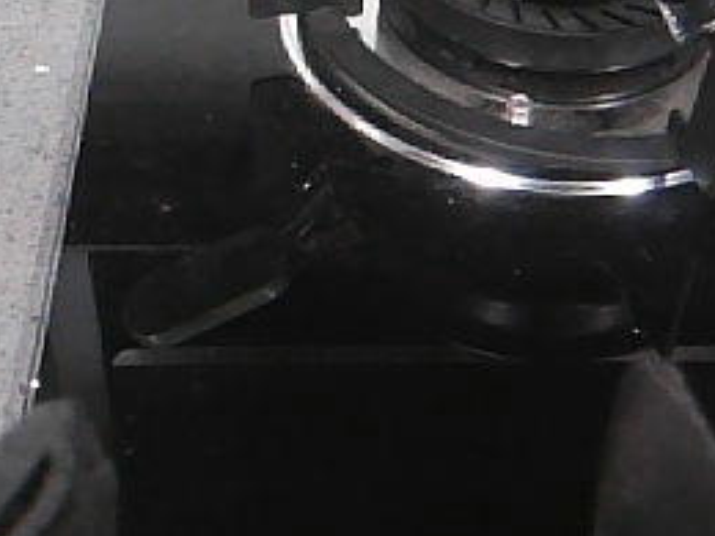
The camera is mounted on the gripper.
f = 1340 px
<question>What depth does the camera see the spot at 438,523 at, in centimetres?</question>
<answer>31.3 cm.</answer>
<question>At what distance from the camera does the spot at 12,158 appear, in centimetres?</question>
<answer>39.7 cm.</answer>
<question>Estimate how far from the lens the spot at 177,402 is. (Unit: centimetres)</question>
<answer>33.5 cm.</answer>
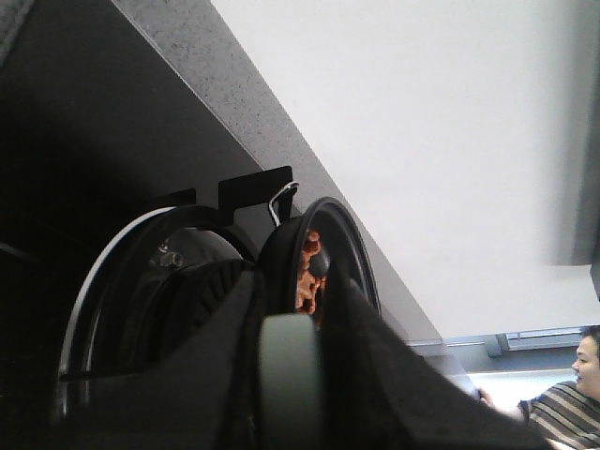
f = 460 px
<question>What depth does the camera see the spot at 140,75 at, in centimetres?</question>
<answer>26.9 cm.</answer>
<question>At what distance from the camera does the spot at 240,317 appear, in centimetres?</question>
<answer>9.4 cm.</answer>
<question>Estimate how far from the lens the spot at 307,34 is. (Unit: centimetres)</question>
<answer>38.5 cm.</answer>
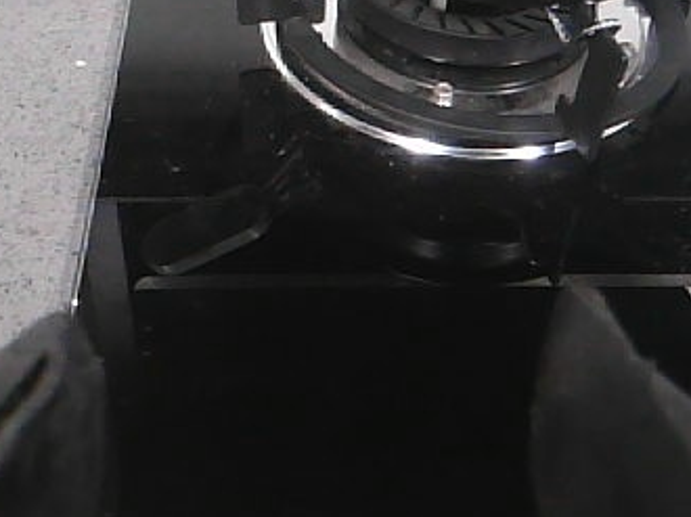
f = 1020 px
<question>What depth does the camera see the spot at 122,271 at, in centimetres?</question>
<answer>34.7 cm.</answer>
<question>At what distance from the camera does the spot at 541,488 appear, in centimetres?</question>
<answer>11.4 cm.</answer>
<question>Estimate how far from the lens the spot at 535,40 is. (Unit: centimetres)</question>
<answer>38.8 cm.</answer>
